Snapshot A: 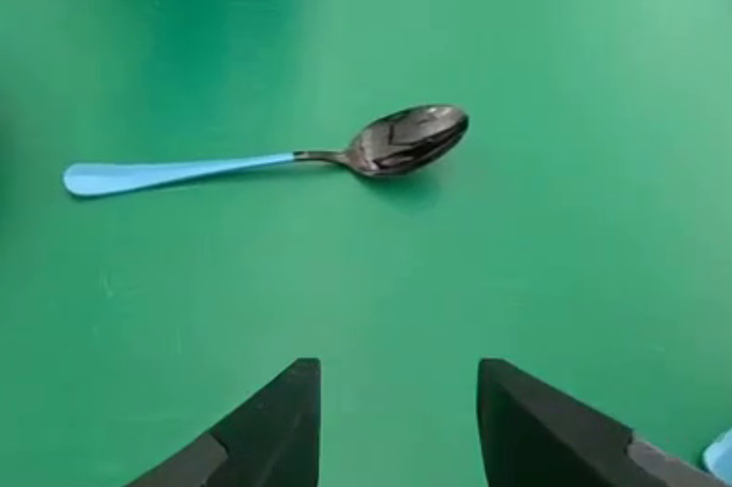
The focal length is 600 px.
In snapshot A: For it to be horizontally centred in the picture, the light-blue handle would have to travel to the right.
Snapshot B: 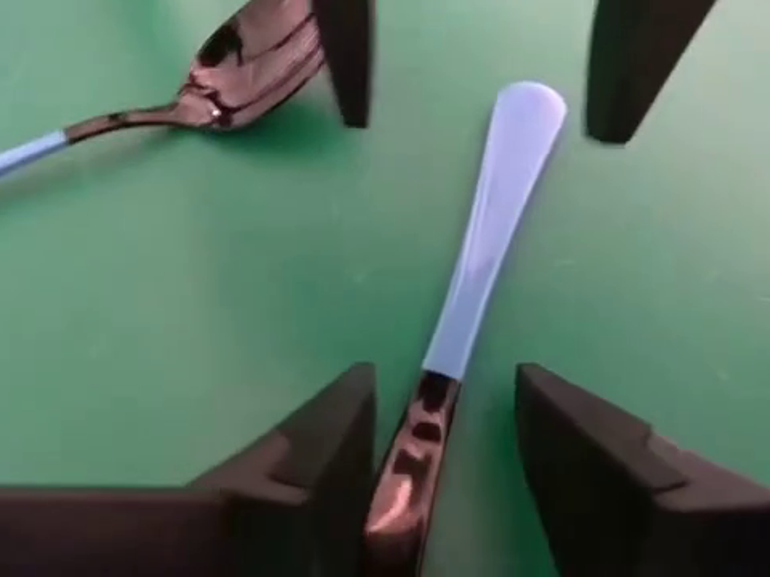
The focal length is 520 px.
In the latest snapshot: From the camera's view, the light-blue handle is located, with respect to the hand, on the right.
